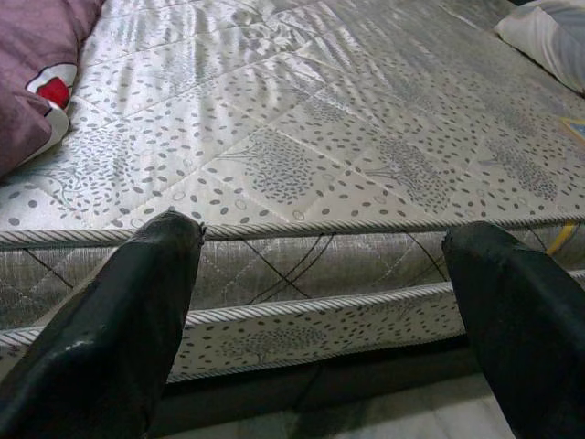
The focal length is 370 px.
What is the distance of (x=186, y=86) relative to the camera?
423 mm

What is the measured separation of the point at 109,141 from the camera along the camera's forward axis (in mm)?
334

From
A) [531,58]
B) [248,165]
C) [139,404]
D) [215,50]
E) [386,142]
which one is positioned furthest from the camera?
[531,58]

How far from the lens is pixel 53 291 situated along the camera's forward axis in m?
0.260

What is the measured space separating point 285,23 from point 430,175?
15.41 inches

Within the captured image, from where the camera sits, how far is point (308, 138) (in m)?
0.404

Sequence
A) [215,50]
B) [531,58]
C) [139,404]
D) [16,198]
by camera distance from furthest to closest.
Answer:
[531,58]
[215,50]
[16,198]
[139,404]

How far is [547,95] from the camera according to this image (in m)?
0.677

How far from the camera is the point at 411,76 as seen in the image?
0.587 meters

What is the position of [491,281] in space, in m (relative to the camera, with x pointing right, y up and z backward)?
(0.041, -0.014, -0.078)

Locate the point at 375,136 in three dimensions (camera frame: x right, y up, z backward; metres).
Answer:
(0.094, 0.093, -0.435)

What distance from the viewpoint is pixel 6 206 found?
26.5cm

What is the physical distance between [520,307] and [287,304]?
270mm

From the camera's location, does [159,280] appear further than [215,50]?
No

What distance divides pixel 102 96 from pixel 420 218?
0.340 meters

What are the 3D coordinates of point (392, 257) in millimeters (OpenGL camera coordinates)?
(89, -37, -339)

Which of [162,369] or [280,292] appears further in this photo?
[280,292]

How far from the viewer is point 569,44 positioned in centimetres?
72.3

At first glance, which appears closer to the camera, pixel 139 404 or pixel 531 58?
pixel 139 404

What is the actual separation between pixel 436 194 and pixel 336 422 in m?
0.441

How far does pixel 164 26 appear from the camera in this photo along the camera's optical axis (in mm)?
519

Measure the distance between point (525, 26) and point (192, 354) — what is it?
935 mm

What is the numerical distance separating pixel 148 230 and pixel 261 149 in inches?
11.67
